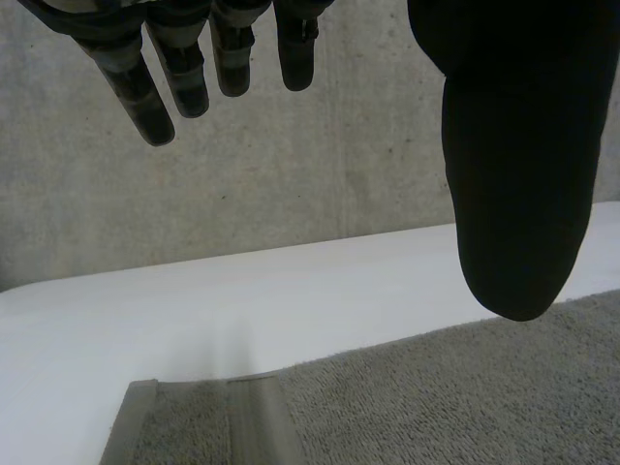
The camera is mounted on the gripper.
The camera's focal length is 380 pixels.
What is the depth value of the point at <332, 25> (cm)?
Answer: ~60.1 centimetres
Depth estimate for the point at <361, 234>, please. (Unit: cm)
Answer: ~69.1 centimetres
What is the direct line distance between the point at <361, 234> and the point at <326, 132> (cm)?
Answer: ~19.2 centimetres
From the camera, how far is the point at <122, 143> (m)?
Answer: ~0.562 metres
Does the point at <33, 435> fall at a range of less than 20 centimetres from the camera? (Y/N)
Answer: N
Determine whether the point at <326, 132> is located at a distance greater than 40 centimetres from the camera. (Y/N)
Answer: Y
